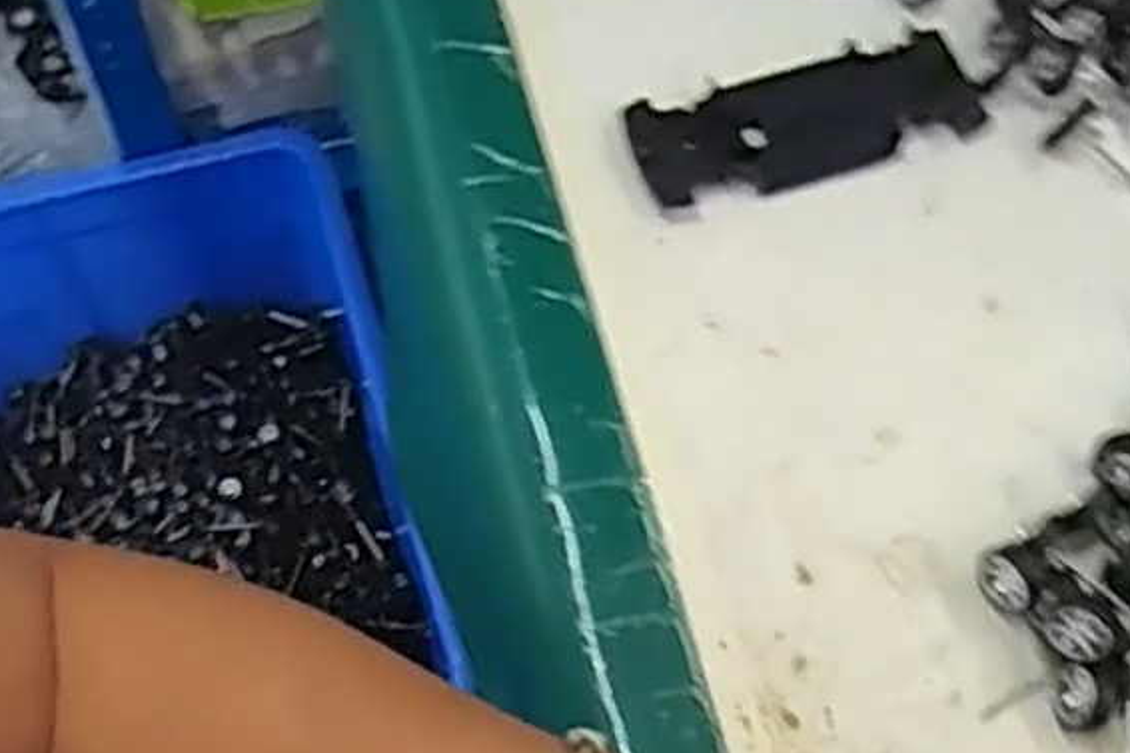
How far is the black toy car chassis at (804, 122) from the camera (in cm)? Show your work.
Opposite edges: (636, 169), (977, 83)
Actual size ≈ 12.5 cm
Size in the image = √((977 − 636)² + (169 − 83)²) = 352 px
Focal length ≈ 1320 px
Depth = focal length × actual size / size in the image = 1320 × 12.5 / 352 = 46.9 cm
